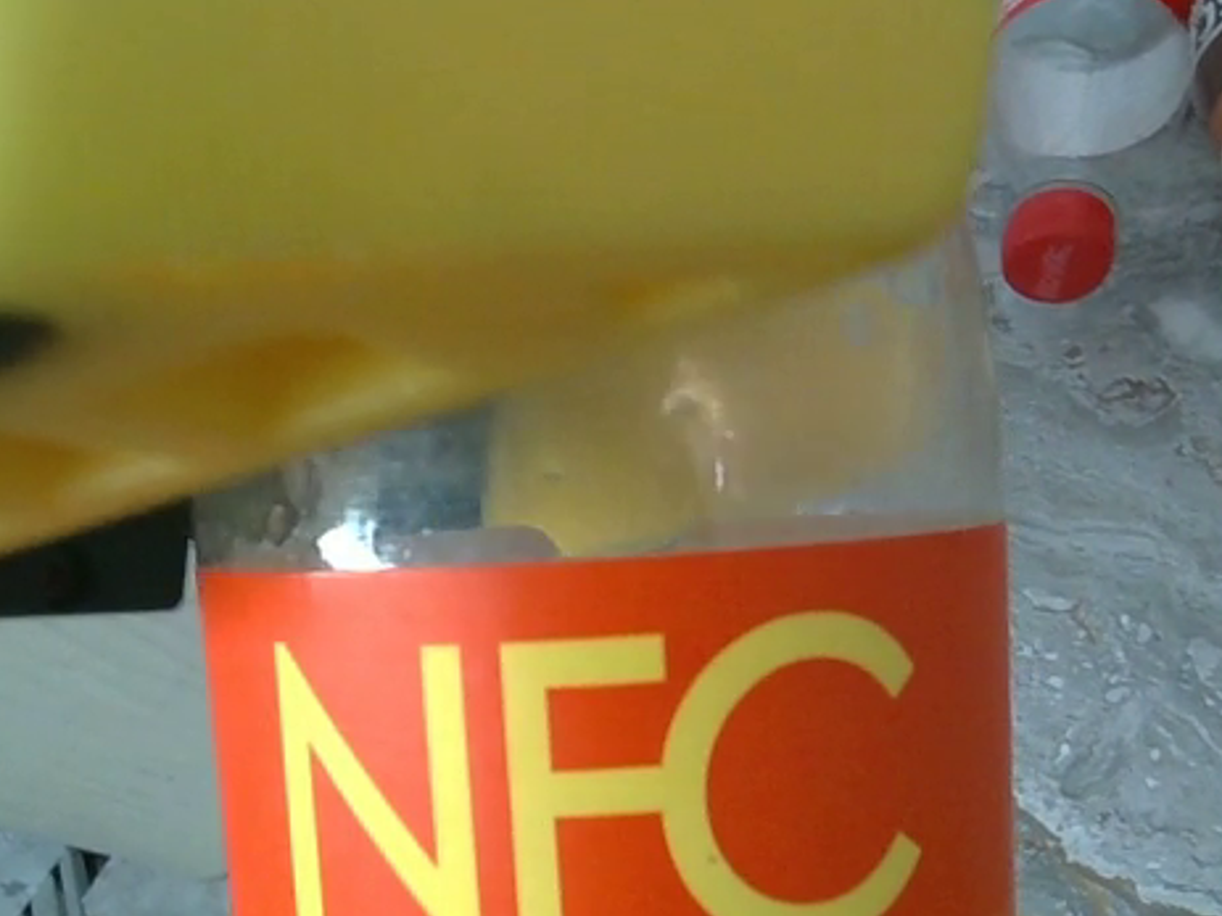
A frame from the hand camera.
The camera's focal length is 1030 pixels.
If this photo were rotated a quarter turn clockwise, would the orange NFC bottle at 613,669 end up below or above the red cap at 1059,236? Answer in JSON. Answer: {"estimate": "above"}
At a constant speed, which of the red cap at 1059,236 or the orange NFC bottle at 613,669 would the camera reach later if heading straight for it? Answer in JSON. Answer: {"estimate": "the red cap"}
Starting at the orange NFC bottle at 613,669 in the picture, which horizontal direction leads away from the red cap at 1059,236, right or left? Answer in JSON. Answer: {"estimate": "left"}
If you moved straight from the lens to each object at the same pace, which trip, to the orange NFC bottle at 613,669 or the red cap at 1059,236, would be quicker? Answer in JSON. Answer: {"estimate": "the orange NFC bottle"}
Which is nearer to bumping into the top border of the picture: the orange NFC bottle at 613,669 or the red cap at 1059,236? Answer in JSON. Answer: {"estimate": "the red cap"}
